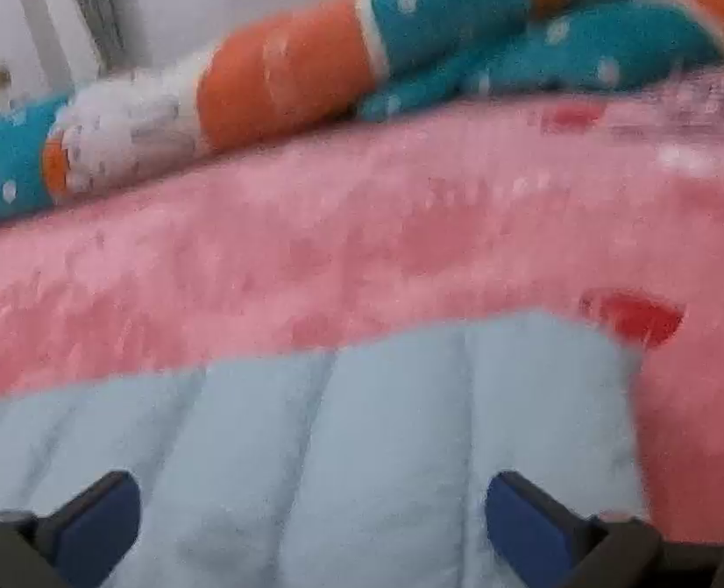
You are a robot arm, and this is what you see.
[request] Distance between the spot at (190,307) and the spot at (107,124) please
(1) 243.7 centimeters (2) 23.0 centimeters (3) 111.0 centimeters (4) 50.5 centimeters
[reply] 4
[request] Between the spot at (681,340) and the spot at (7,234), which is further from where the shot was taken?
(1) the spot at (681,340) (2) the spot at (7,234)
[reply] 2
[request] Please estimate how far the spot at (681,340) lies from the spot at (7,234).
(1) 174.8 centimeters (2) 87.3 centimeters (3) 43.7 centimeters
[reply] 2
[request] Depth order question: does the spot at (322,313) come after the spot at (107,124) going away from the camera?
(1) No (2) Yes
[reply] 1
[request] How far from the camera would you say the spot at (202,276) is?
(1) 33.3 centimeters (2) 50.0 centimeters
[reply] 2
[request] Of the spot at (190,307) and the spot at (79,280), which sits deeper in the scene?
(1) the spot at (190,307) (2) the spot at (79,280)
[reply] 2
